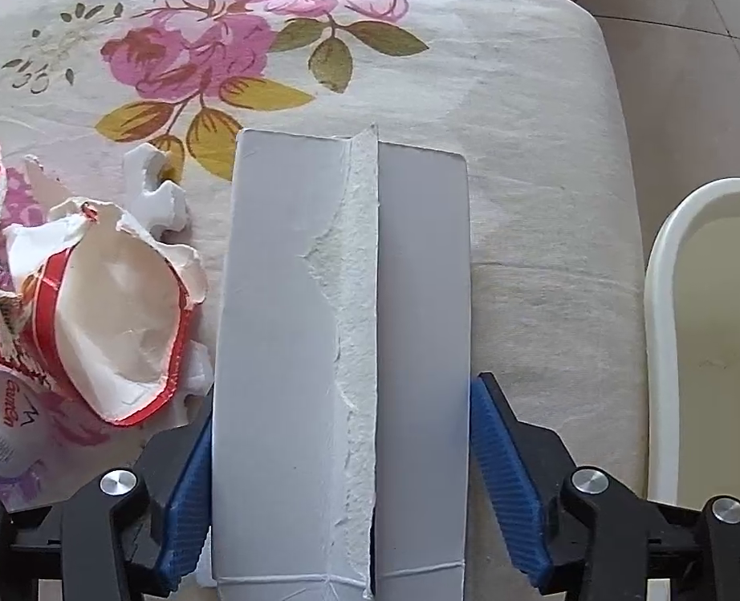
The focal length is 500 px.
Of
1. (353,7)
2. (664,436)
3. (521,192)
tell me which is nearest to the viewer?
(664,436)

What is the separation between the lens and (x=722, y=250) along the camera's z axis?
0.461 ft

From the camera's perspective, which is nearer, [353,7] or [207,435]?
[207,435]

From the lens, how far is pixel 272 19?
179mm

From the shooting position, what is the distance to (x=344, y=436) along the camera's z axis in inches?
3.90

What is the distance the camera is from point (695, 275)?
139mm

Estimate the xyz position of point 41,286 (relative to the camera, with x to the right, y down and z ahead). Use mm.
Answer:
(-74, -2, 94)

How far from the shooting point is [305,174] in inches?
4.31

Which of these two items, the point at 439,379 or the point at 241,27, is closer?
the point at 439,379

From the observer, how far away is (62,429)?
149 millimetres

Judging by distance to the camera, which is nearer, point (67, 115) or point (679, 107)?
point (67, 115)

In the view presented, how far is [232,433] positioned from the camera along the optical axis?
0.315ft

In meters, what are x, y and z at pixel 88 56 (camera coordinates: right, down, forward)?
(-0.140, -0.119, 0.196)

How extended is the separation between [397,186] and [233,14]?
0.138 metres

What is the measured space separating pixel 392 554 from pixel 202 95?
17.2cm

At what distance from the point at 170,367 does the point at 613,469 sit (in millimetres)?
129

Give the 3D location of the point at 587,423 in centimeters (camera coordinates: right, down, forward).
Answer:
(6.1, 3.5, 12.7)

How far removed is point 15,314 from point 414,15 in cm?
17.2

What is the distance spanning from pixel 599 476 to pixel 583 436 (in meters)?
0.051

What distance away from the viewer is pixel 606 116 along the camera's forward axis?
151 mm

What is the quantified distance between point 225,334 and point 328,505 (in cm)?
4.2

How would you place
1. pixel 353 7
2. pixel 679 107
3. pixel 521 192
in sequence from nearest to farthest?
pixel 521 192 < pixel 353 7 < pixel 679 107

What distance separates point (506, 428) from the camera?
9.6 cm
